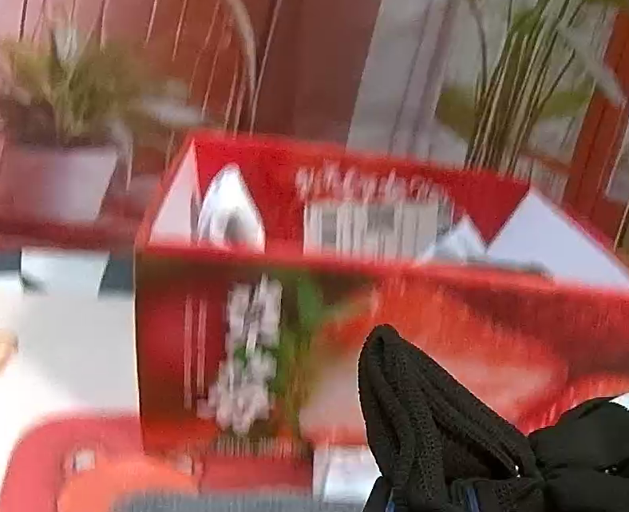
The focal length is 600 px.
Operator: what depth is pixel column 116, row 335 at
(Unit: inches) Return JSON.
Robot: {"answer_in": 16.3}
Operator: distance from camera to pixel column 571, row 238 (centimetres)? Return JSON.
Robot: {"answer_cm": 40.9}
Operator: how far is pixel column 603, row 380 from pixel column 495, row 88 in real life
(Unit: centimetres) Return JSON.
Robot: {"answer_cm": 41.2}
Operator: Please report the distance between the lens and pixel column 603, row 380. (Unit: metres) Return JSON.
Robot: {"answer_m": 0.316}
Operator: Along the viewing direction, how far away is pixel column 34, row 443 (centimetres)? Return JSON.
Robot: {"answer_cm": 30.2}
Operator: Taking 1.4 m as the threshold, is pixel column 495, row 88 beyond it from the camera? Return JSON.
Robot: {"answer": false}
